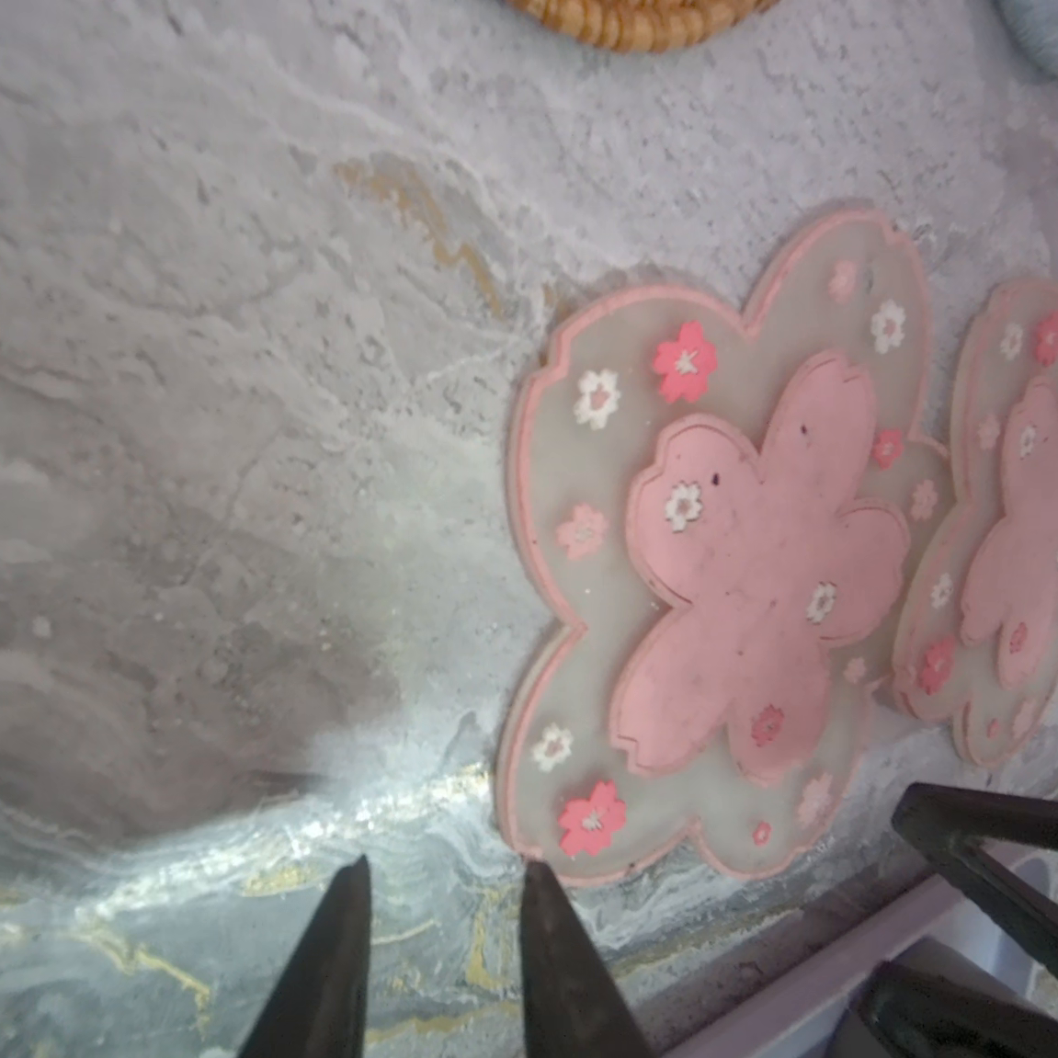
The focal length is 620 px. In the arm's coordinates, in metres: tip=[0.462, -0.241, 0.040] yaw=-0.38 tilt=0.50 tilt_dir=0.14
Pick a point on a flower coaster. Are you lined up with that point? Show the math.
Flower coaster: pixel (732, 495)
Where the gripper would land: (386, 806)
Gap right in the image ≈ 0.080 m
Gap up in the image ≈ 0.049 m
Image right, in the arm's axes = (cos(yaw), sin(yaw)) = (cos(-0.38), sin(-0.38)) = (0.929, -0.371)
Image up, in the arm's axes = (-sin(yaw), cos(yaw)) = (0.371, 0.929)
Move = gap right × image right + gap up × image up = 0.080 × (0.929, -0.371) + 0.049 × (0.371, 0.929) = (0.092, 0.016) m
Goal = tip + move = (0.462, -0.241) + (0.092, 0.016) = (0.554, -0.225) m
Distance to move = √(0.092² + 0.016²) = 0.093 m
Lined up (within 0.02 m)? 0.093 ≥ 0.02, so no
